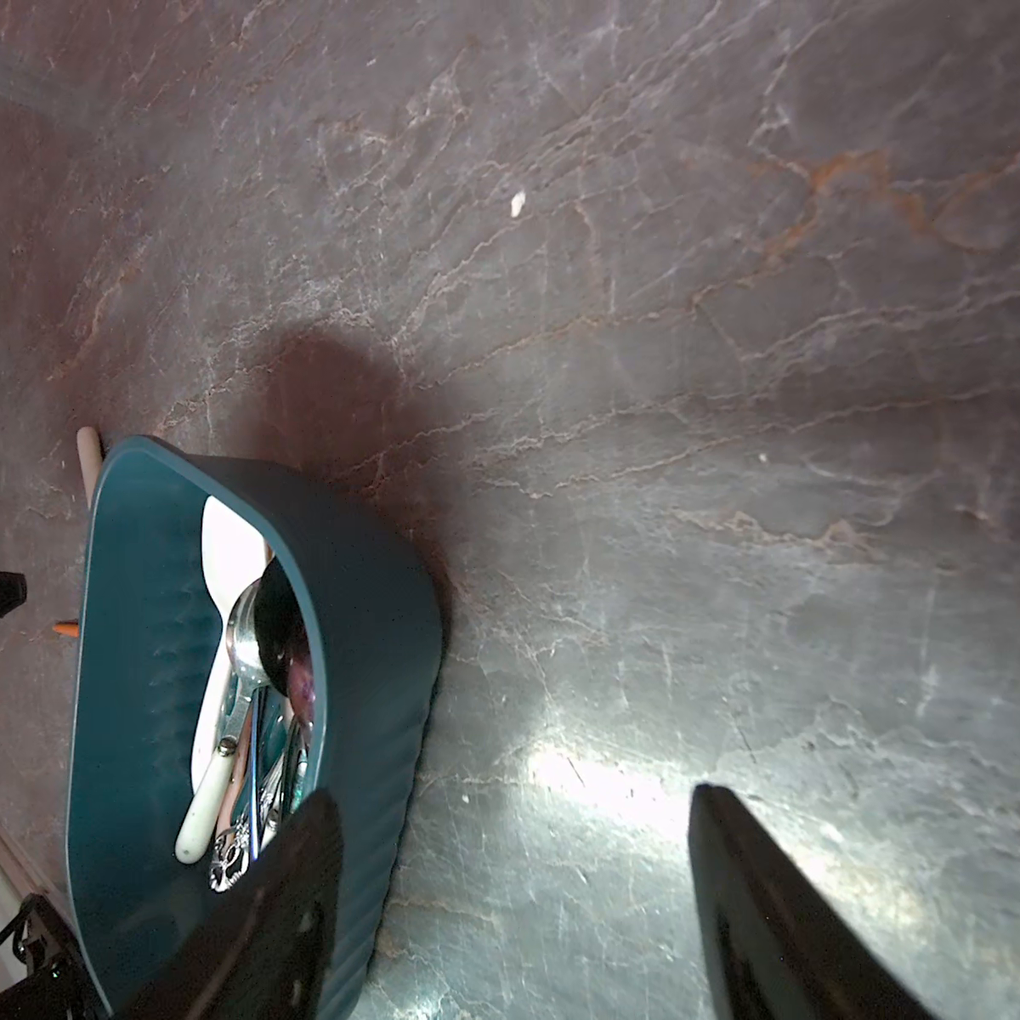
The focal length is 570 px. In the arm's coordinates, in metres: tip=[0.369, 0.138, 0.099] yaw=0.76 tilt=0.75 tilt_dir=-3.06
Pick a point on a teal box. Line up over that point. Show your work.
Teal box: at (363, 618)
Going straight down, the gripper lands at: (694, 683)
Gap right in the picture ≈ -0.084 m
Gap up in the picture ≈ 0.015 m
Picture right, in the arm's axes = (cos(yaw), sin(yaw)) = (cos(0.76), sin(0.76)) = (0.725, 0.689)
Picture up, in the arm's axes = (-sin(yaw), cos(yaw)) = (-0.689, 0.725)
Move = gap right * picture right + gap up * picture up = -0.084 * (0.725, 0.689) + 0.015 * (-0.689, 0.725) = (-0.071, -0.047) m
Goal = tip + move = (0.369, 0.138) + (-0.071, -0.047) = (0.298, 0.091) m
Distance to move = sqrt((-0.071)^2 + (-0.047)^2) = 0.085 m
Already lined up (within 0.02 m)? 0.085 >= 0.02, so no
